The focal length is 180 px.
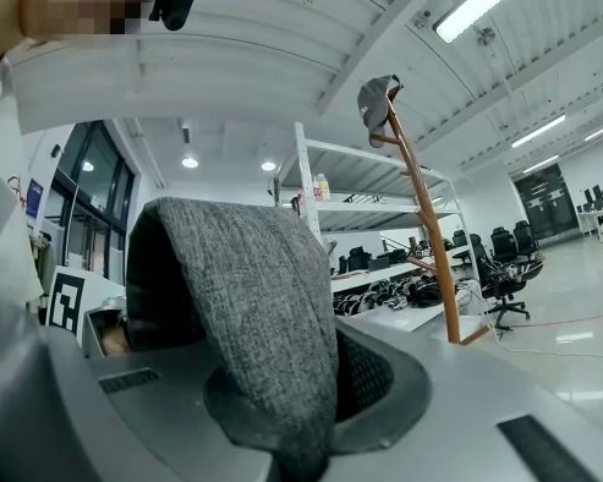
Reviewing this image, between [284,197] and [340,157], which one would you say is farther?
[284,197]

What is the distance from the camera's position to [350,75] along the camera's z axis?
1244mm

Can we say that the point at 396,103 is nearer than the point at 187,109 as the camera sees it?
No

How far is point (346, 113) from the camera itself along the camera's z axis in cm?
191.7

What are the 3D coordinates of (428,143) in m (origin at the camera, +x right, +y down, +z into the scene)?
(2.102, -1.601, 2.381)

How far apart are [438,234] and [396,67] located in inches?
80.46

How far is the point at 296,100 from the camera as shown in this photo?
168.7 cm

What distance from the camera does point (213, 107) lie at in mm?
1487

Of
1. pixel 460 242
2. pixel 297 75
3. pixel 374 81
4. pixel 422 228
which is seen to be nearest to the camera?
pixel 374 81

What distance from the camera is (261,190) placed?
19.208ft

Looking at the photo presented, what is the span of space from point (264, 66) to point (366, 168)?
4.363 feet

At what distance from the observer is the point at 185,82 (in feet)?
3.973

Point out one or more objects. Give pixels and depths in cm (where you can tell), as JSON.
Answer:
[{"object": "grey cap", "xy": [379, 97], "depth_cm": 44.0}, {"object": "dark grey woven fabric bag", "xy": [256, 311]}]

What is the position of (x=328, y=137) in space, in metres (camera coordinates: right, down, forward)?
(0.348, -1.406, 2.253)

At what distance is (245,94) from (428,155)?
3.358 metres

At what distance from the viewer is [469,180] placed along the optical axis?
3761mm

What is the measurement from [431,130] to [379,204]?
2435mm

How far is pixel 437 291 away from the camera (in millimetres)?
1307
